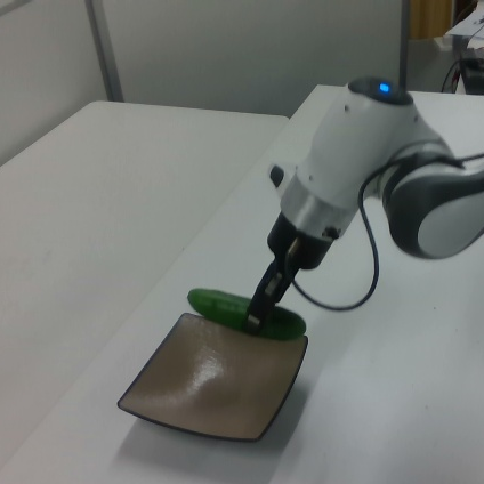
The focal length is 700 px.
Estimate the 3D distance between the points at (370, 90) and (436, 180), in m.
0.120
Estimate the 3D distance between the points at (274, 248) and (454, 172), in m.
0.234
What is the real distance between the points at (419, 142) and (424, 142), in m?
0.005
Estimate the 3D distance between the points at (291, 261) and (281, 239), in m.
0.030
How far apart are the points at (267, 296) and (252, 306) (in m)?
0.045
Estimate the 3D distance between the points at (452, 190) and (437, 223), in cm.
3.6
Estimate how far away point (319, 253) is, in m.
0.838
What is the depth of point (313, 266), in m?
0.851
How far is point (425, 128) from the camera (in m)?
0.773
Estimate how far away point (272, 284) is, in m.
0.843
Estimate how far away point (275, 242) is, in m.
0.841
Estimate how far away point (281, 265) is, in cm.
84.4
